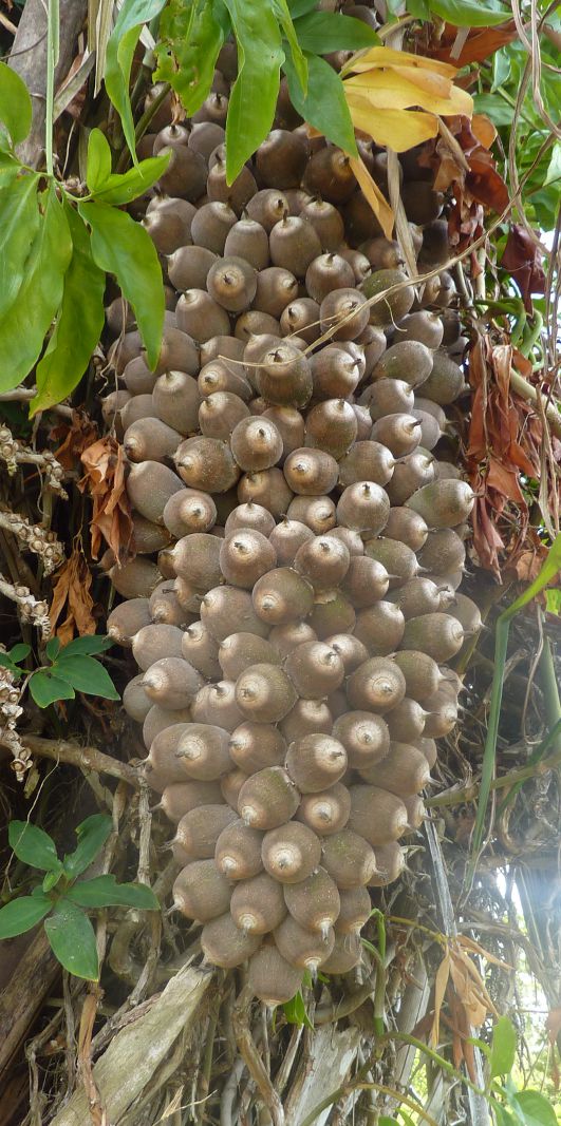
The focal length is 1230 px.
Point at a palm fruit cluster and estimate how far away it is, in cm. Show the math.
Pixel: (286, 539)
Edge pixels: (279, 100), (293, 992)
Span in the image = sqrt((293 - 279)^2 + (992 - 100)^2) = 892 px
Physical span: about 75.9 cm
Distance from the camera = focal length * physical span / span in the image = 1230 * 75.9 / 892 = 104.7 cm
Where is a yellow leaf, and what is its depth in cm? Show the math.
Pixel: (392, 123)
Edge pixels: (351, 113), (434, 136)
Span in the image = sqrt((434 - 351)^2 + (136 - 113)^2) = 86 px
Physical span: about 7.7 cm
Distance from the camera = focal length * physical span / span in the image = 1230 * 7.7 / 86 = 110.1 cm
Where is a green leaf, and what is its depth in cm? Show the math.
Pixel: (72, 316)
Edge pixels: (43, 409), (81, 221)
Span in the image = sqrt((81 - 43)^2 + (409 - 221)^2) = 192 px
Physical span: about 17.3 cm
Distance from the camera = focal length * physical span / span in the image = 1230 * 17.3 / 192 = 110.8 cm
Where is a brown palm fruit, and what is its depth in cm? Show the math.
Pixel: (400, 770)
Edge pixels: (362, 777), (428, 766)
Span in the image = sqrt((428 - 362)^2 + (777 - 766)^2) = 67 px
Physical span: about 5.3 cm
Distance from the camera = focal length * physical span / span in the image = 1230 * 5.3 / 67 = 97.3 cm
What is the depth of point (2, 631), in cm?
129.9
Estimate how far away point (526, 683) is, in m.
1.420
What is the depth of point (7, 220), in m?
1.008
